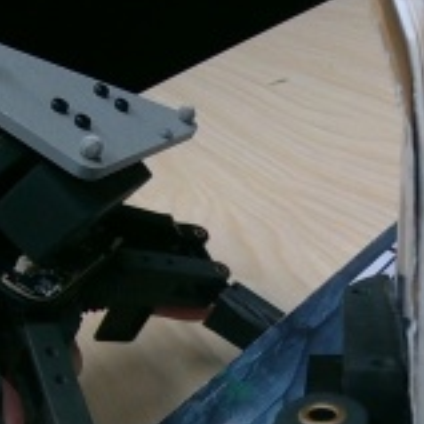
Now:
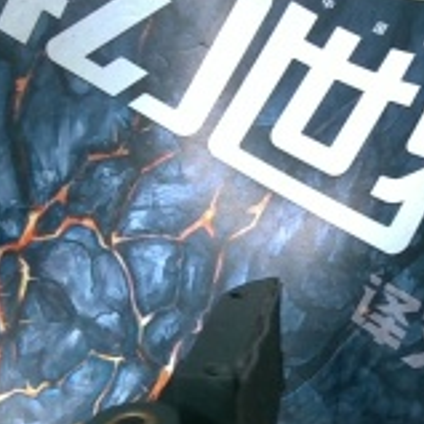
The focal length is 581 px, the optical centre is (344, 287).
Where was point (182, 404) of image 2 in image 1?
on the gripper
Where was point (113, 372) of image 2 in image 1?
out of view
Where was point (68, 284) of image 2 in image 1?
out of view
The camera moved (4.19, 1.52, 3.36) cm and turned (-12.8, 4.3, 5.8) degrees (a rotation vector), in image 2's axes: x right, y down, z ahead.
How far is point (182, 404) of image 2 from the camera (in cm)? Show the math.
In image 1: it moves with the camera, so can't triangulate
Depth by eye ≈ 7.0 cm
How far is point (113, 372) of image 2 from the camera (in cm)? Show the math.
In image 1: out of view, so can't triangulate
Depth by eye ≈ 13.5 cm
